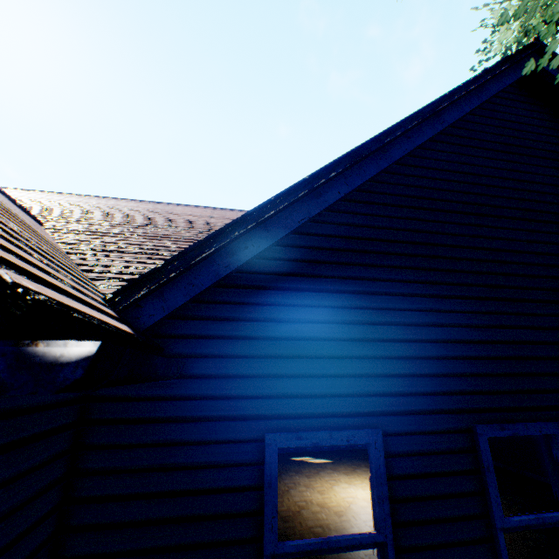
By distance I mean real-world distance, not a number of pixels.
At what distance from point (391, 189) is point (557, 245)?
236 centimetres

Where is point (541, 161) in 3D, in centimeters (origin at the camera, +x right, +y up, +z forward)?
(386, 175, 413)

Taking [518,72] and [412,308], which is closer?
[412,308]

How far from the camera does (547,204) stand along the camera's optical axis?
152 inches

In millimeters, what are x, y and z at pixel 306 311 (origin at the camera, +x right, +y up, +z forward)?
(262, -314, 2752)

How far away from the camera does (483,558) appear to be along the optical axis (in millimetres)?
2342

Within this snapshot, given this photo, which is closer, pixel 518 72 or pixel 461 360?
pixel 461 360

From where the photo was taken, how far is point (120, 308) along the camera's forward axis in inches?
78.5

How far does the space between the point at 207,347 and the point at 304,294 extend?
1.05 m

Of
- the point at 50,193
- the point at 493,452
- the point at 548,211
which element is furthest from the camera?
the point at 493,452

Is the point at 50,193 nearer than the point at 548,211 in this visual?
No

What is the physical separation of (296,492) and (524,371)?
692 cm

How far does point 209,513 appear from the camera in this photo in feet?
6.91

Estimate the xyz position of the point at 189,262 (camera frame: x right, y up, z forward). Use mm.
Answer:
(-706, 133, 2184)

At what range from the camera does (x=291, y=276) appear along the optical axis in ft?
9.32

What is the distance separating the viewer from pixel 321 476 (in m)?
8.66

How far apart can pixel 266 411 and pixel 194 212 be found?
244 inches

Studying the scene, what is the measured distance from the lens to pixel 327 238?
306cm

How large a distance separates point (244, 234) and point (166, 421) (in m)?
1.65

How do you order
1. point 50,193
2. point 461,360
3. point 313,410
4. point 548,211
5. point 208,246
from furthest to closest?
1. point 50,193
2. point 548,211
3. point 461,360
4. point 313,410
5. point 208,246

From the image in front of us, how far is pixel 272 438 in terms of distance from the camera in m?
2.29

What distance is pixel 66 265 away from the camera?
219cm

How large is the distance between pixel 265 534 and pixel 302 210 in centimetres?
263
